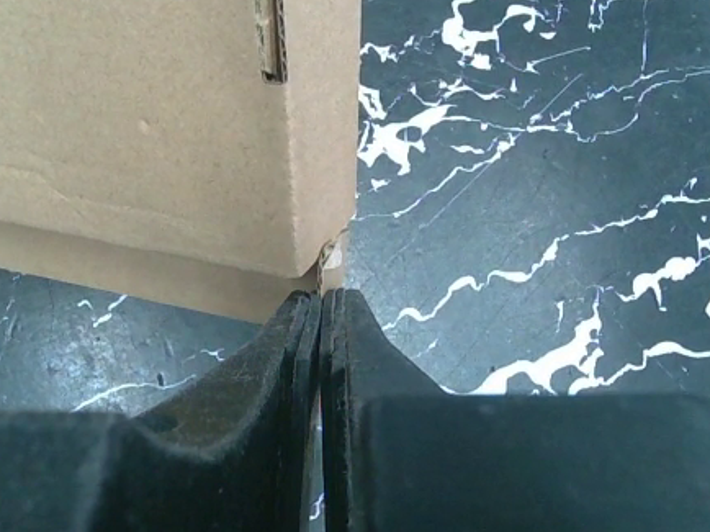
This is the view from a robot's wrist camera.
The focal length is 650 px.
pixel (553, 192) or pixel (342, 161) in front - pixel (342, 161)
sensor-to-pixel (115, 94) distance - 12 cm
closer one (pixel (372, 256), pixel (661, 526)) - pixel (661, 526)
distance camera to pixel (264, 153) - 12 cm
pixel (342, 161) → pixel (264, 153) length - 2 cm
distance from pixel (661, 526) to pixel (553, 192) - 22 cm
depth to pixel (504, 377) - 23 cm
